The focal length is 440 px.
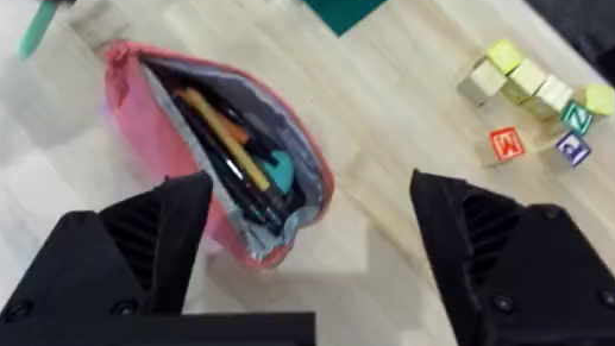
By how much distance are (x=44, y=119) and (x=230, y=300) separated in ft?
0.78

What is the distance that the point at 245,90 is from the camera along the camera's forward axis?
331 millimetres

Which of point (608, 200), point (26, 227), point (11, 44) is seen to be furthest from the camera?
point (608, 200)

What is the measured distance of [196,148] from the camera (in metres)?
0.32

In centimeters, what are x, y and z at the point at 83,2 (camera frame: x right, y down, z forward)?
(-22.2, -16.9, 42.4)

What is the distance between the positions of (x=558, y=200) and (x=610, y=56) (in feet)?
4.01

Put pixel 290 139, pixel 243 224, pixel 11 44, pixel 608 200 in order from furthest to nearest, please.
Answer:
pixel 608 200 > pixel 11 44 > pixel 290 139 > pixel 243 224

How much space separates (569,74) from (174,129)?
1.400 feet

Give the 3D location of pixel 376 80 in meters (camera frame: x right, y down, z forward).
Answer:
(0.072, -0.097, 0.447)

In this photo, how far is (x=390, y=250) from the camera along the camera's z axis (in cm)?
41.4

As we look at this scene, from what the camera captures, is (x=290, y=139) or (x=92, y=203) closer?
(x=290, y=139)

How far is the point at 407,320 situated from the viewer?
403 mm

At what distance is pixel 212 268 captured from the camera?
39.1cm

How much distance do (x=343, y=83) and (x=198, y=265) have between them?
0.738 feet

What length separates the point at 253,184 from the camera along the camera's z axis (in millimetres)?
370

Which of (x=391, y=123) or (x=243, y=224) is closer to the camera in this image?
(x=243, y=224)

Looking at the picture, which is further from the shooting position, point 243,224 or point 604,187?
point 604,187

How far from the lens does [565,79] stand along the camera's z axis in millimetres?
476

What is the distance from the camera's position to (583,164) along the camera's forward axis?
1.500 feet

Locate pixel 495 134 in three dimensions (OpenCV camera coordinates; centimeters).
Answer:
(18.1, -3.7, 41.8)

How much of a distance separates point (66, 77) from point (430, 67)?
14.27 inches

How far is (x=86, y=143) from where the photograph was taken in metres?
0.40

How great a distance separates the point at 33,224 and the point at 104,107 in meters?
0.12
